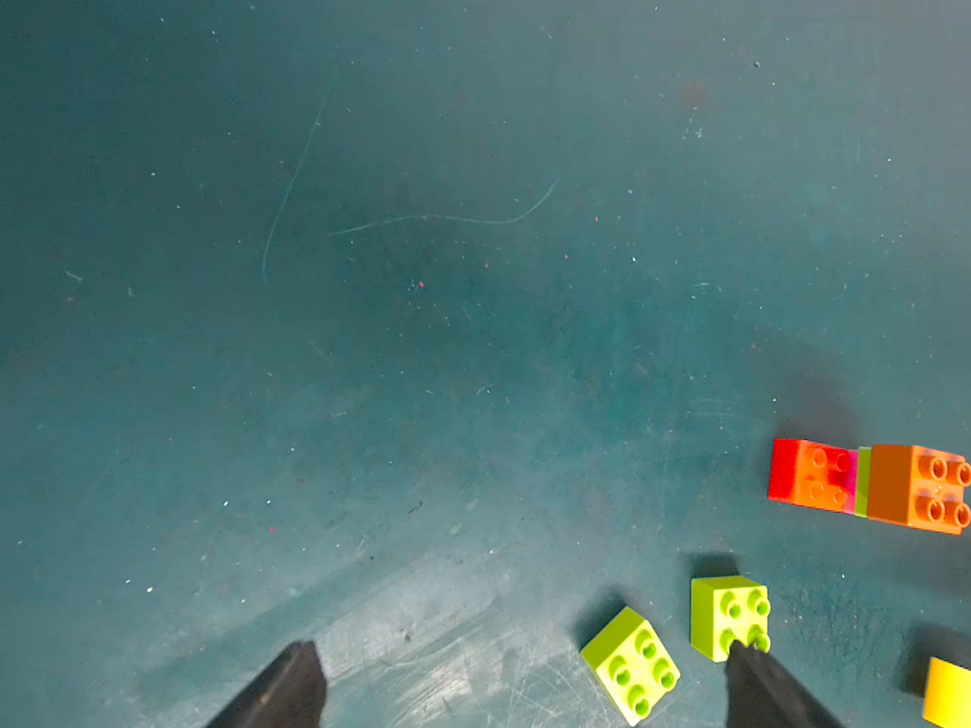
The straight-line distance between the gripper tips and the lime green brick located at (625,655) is 0.156 m.
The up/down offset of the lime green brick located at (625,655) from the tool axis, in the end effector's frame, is 0.117 m down.
